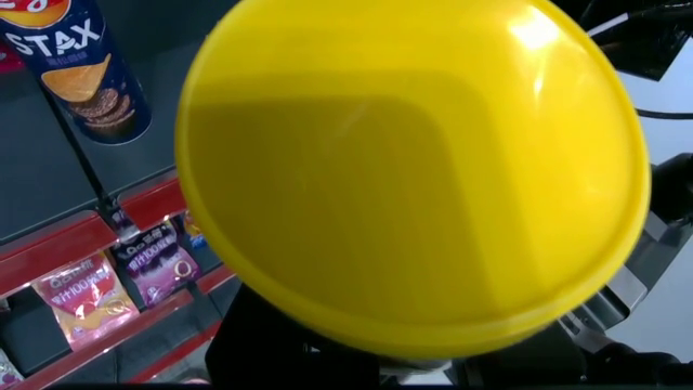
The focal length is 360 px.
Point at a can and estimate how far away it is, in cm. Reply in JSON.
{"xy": [56, 33], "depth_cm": 22.8}
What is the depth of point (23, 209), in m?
0.302
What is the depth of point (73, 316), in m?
0.617
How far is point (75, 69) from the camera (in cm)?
25.4
